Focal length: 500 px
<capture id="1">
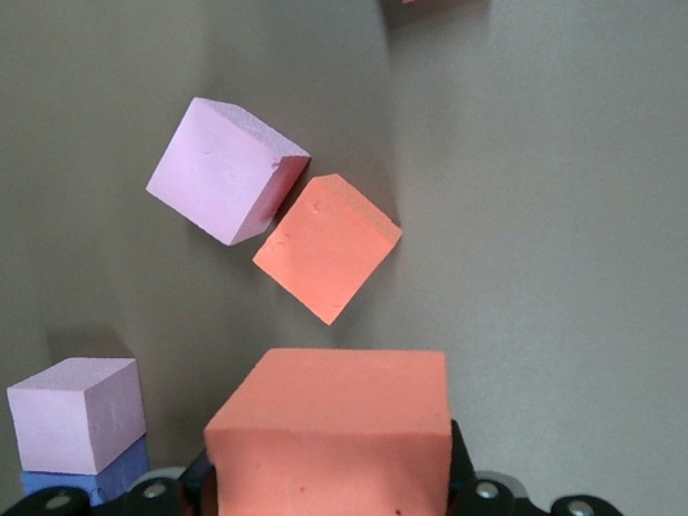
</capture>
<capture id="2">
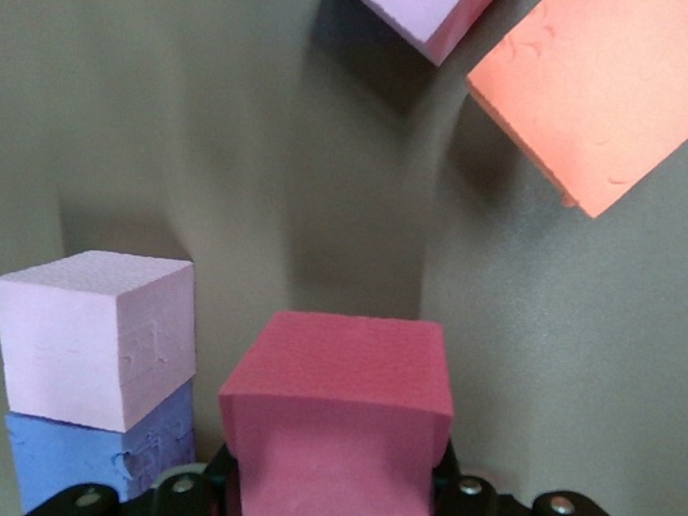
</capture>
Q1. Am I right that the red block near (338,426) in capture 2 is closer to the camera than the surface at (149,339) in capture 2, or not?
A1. Yes.

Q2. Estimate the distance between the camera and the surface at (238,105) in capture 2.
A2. Roughly 23.0 centimetres.

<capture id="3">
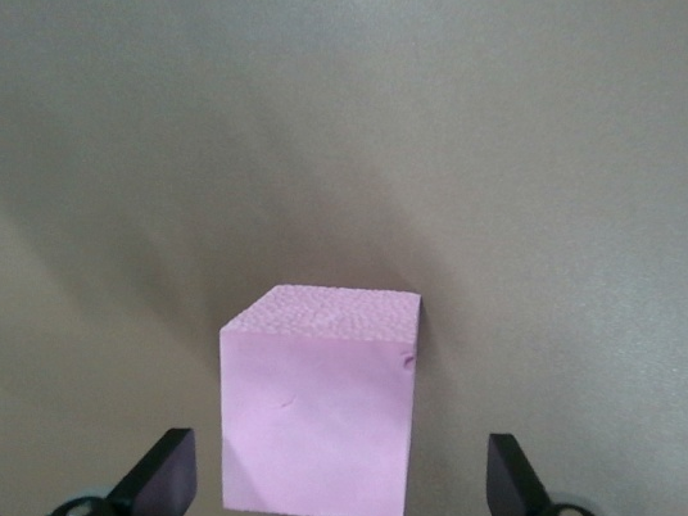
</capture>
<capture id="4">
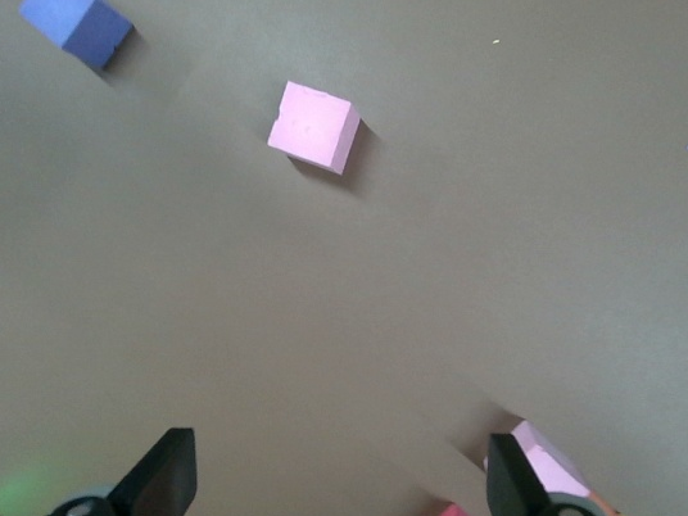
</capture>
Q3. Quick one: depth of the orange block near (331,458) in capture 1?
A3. Approximately 11.7 centimetres.

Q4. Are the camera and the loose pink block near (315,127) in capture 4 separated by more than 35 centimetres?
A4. Yes.

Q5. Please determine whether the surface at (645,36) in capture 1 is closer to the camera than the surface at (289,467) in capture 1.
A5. No.

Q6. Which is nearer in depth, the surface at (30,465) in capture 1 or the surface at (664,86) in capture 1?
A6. Looks like the surface at (664,86) in capture 1.

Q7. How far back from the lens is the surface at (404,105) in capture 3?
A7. I'd estimate 19.0 centimetres.

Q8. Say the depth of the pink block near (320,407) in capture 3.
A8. Maybe 15.2 centimetres.

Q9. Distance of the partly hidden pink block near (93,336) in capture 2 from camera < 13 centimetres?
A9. No.

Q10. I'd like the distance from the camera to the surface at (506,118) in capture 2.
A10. The surface at (506,118) in capture 2 sits about 15.0 centimetres away.

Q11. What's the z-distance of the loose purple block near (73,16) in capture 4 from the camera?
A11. Its depth is about 49.2 centimetres.

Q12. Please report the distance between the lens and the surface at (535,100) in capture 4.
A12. It's roughly 46.4 centimetres from the lens.

